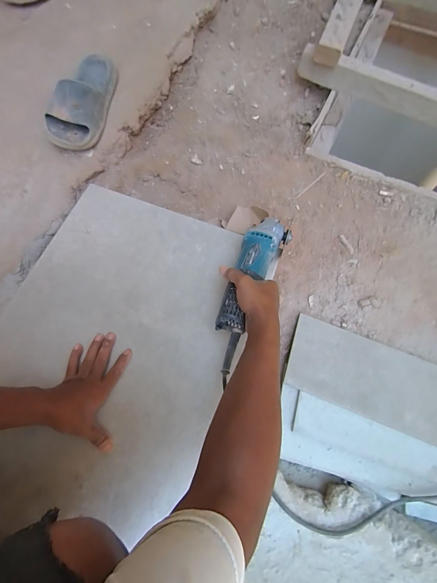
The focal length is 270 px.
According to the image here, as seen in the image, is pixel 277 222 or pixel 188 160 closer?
pixel 277 222

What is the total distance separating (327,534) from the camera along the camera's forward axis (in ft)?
1.33

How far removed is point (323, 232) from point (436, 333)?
1.043 ft

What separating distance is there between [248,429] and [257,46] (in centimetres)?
97.0

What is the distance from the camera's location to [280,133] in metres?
0.71

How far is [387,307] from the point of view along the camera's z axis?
1.937ft

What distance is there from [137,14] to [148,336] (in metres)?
0.86

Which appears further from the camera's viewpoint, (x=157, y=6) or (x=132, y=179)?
(x=157, y=6)

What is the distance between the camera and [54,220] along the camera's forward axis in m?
0.58

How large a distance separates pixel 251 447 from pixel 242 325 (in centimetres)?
19.5

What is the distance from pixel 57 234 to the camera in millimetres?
566

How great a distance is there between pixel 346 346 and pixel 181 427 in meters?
0.35

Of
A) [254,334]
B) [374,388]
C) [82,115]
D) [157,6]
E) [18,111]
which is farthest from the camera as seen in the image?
[157,6]

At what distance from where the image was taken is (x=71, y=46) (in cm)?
71.8

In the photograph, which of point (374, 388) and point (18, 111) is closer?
point (374, 388)

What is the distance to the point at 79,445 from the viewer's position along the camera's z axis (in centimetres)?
43.4

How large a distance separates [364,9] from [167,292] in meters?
1.01

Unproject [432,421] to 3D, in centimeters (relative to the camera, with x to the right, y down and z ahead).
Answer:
(37.6, 22.8, 47.9)

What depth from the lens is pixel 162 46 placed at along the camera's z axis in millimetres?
696

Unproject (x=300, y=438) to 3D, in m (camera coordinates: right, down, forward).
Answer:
(0.141, 0.253, 0.469)

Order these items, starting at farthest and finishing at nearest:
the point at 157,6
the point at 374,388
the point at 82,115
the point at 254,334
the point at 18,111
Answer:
1. the point at 157,6
2. the point at 18,111
3. the point at 82,115
4. the point at 374,388
5. the point at 254,334

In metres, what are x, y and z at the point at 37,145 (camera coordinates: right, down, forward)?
(-0.408, -0.329, 0.613)

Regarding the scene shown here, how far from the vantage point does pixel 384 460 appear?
46.2 centimetres
